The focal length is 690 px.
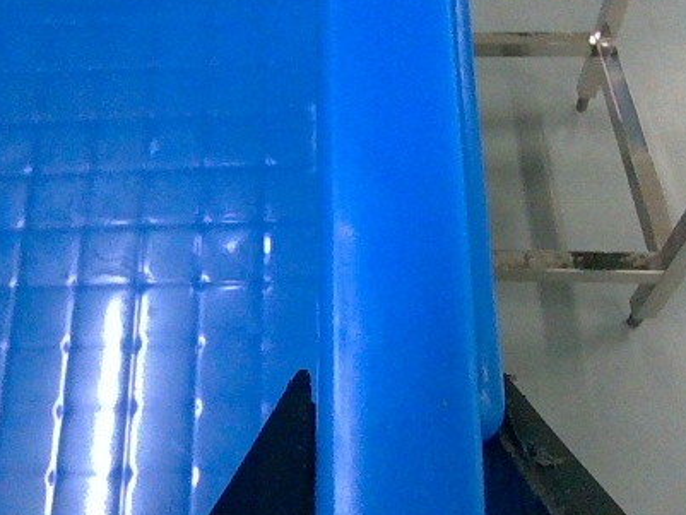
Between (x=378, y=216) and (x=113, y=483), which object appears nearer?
(x=378, y=216)

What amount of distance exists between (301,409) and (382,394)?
1.1 centimetres

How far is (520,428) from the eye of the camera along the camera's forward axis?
76mm

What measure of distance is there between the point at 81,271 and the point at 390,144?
187mm

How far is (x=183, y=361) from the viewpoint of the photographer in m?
0.222

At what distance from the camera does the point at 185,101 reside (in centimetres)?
25.1

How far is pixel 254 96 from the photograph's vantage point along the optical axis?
251mm

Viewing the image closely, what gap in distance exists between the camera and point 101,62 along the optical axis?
25.7cm

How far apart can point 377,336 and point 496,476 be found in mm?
22

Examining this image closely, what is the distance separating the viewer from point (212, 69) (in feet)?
0.834

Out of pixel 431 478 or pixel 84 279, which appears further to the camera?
pixel 84 279

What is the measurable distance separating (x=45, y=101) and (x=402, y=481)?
0.770 ft

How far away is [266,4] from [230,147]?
6.1 centimetres

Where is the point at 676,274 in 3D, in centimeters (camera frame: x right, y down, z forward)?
(51.9, 2.6, 106.6)

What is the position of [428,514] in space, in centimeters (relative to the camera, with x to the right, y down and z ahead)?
(0.8, 2.4, 6.6)

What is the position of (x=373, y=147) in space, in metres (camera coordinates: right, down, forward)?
(0.003, -0.012, 0.074)

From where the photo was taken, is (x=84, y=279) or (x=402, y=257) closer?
(x=402, y=257)

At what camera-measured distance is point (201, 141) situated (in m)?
0.247

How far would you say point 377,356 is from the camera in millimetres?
69

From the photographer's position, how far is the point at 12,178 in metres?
0.245
